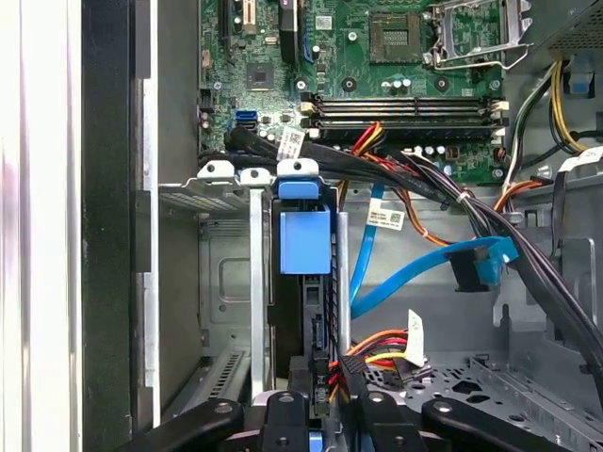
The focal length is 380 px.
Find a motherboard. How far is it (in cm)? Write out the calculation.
Pixel: (323, 68)
Opposite edges: (199, 92), (502, 92)
Span in pixels = 502 - 199 = 303 px
True span ≈ 24.2 cm
Depth = focal length × true span / span in pixels = 380 × 24.2 / 303 = 30.3 cm
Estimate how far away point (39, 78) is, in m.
0.315
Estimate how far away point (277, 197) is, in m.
0.162
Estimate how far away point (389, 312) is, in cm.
31.3
